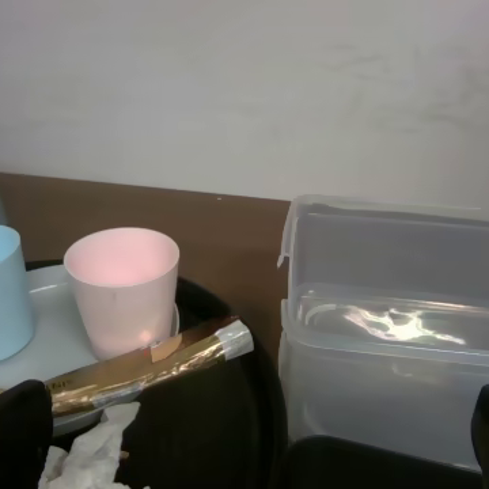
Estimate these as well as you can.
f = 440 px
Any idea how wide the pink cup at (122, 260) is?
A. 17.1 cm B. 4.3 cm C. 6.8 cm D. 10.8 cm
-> C
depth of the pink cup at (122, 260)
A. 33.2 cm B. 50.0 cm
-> A
